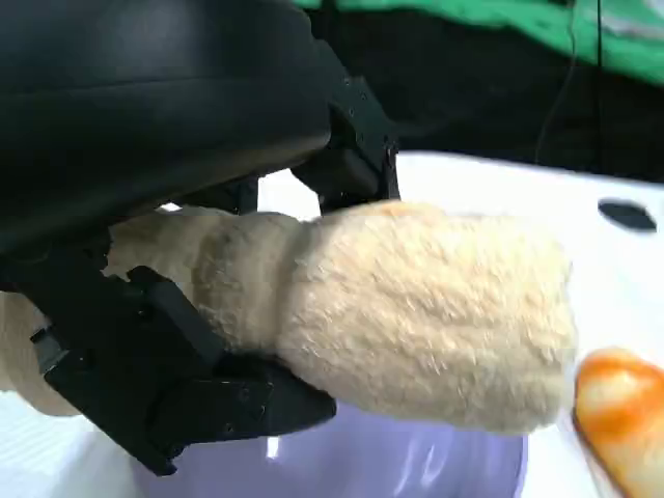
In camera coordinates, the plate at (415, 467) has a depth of 20.2 centimetres.
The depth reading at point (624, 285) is 33.5 centimetres.
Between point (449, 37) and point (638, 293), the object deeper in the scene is point (449, 37).
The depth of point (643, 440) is 20.9 centimetres.
